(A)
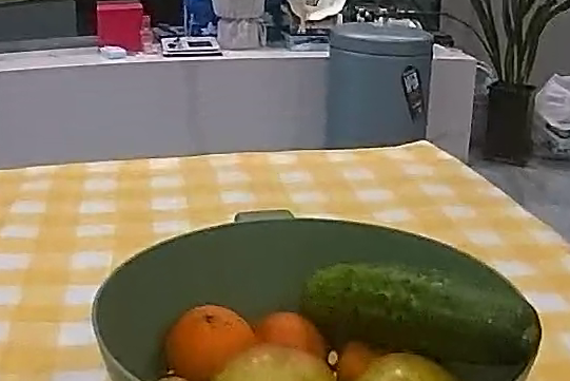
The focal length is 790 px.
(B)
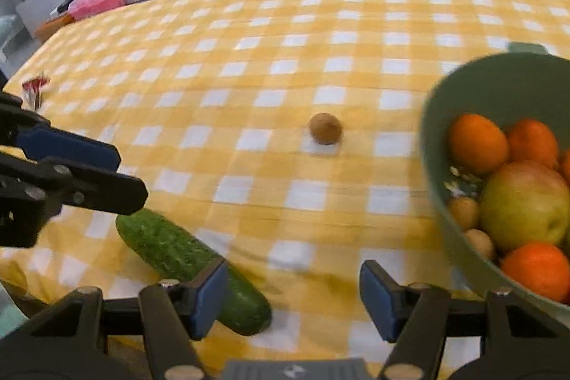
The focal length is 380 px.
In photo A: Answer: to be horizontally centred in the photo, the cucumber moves left.
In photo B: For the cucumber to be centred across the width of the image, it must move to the right.
